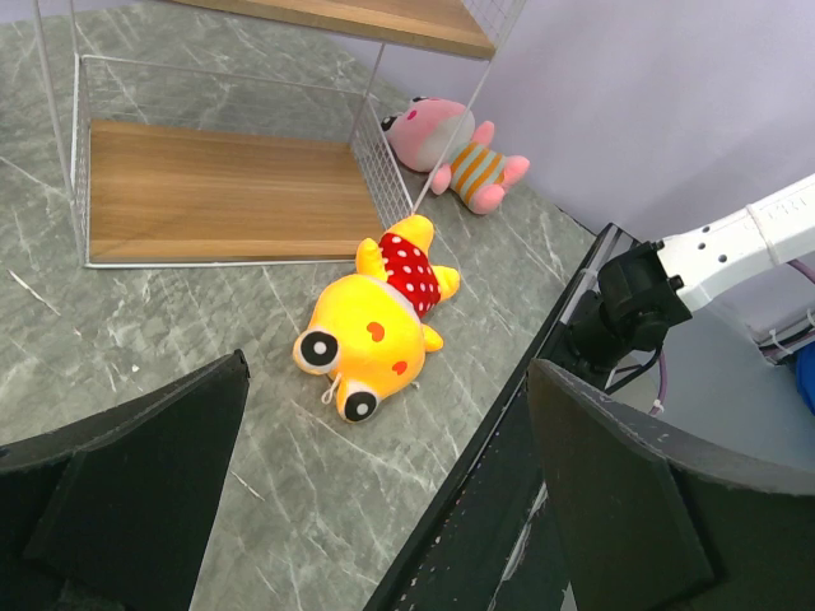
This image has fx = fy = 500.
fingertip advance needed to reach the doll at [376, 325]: 7 inches.
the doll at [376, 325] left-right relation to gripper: Left.
